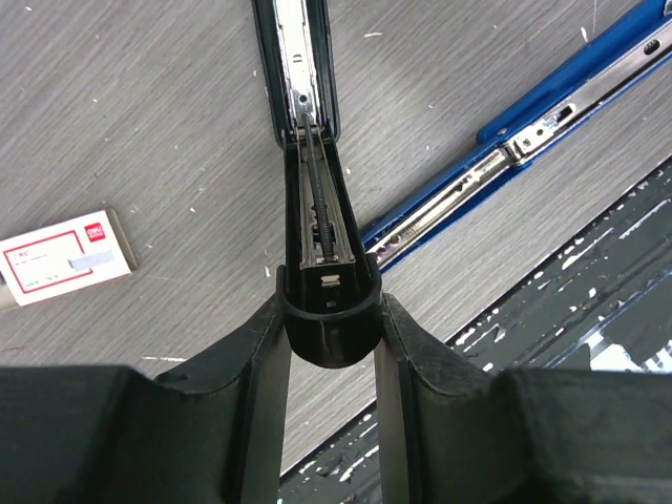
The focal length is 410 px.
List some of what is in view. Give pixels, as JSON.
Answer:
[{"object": "black stapler", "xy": [318, 205]}]

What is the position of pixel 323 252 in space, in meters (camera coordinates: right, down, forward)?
(-0.004, 0.000, 0.140)

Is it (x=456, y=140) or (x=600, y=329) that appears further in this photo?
(x=600, y=329)

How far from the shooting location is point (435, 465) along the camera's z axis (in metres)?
0.061

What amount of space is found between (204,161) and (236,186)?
0.023 meters

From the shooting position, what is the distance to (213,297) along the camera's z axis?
0.256 meters

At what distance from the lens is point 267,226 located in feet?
0.817

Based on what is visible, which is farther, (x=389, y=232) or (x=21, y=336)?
(x=21, y=336)

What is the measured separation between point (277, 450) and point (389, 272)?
6.55 inches

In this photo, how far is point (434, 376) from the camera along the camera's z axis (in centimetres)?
7.4

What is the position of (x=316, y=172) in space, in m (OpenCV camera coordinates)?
(-0.008, -0.034, 0.173)

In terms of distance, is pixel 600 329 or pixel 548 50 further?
pixel 600 329

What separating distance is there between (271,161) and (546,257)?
0.610ft

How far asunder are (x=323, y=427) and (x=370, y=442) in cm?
3.5

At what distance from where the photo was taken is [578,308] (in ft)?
0.905

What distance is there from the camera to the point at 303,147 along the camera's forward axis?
0.614 feet

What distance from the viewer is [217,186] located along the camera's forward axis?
0.242m

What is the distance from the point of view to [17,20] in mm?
215
